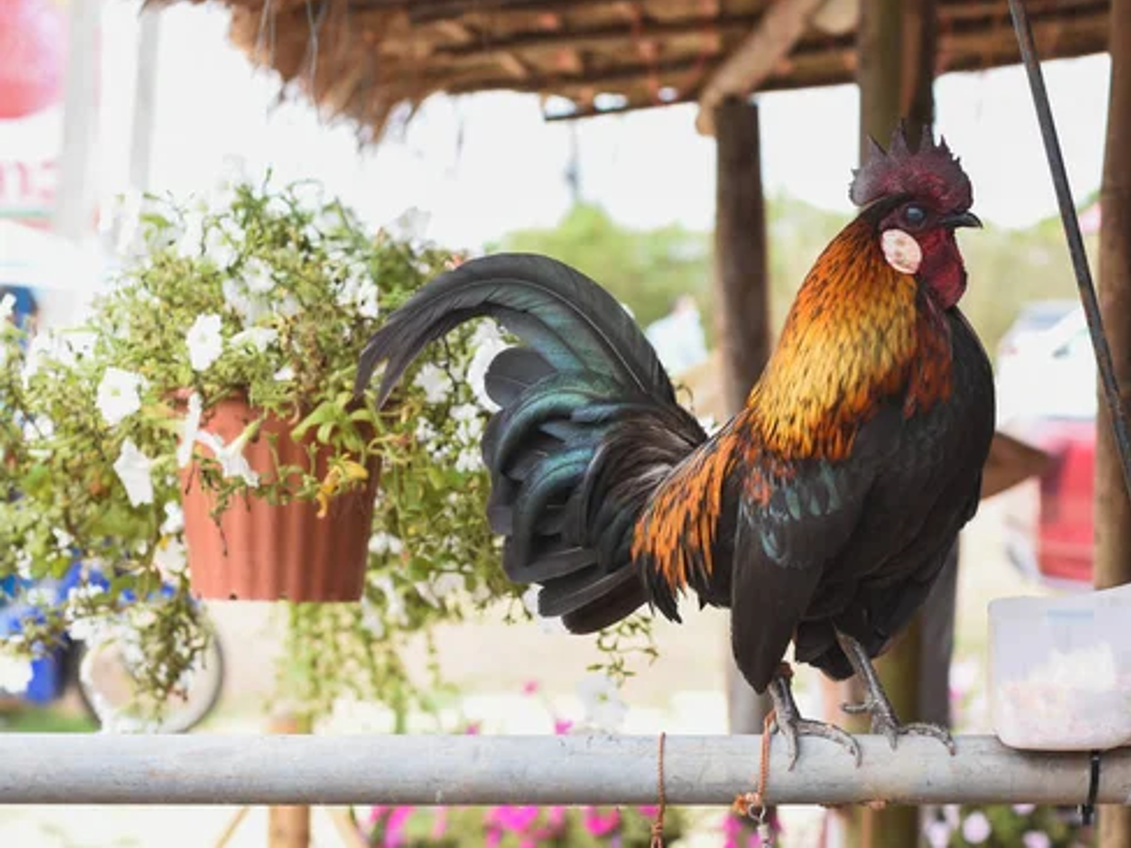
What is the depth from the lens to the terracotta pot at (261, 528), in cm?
198.6
